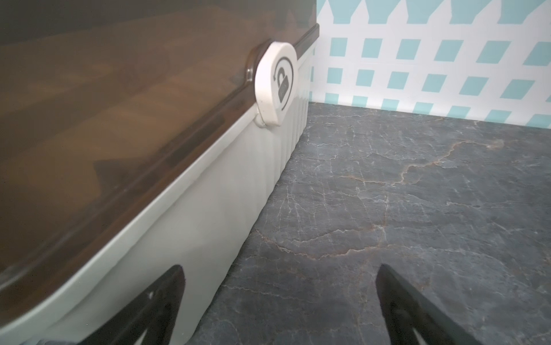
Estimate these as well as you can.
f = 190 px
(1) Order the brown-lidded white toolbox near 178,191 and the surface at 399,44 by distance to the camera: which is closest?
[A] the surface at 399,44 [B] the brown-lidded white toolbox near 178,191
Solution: [B] the brown-lidded white toolbox near 178,191
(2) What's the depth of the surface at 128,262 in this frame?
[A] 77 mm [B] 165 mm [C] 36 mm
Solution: [A] 77 mm
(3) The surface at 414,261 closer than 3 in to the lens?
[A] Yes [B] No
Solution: [B] No
